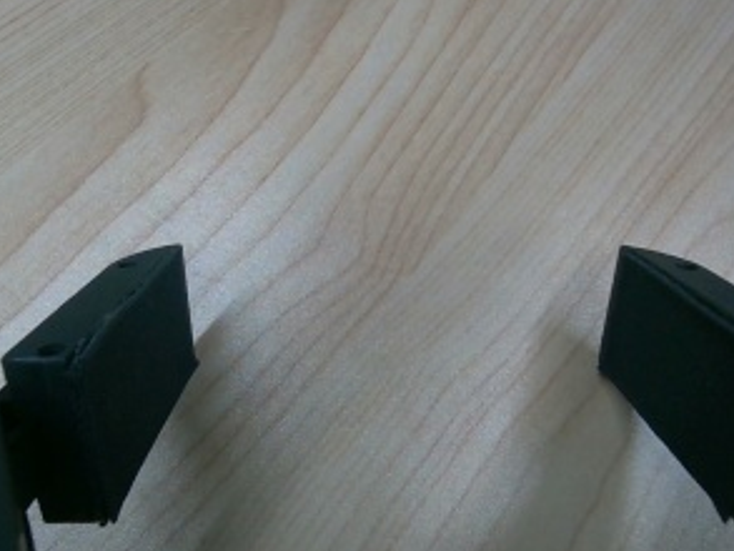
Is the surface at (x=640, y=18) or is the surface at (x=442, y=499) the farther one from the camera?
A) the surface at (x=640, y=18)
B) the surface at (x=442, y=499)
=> A
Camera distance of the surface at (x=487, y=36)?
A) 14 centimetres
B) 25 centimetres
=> A
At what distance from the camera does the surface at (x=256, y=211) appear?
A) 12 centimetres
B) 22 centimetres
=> A
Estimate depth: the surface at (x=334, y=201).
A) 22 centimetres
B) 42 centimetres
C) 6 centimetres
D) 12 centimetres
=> D
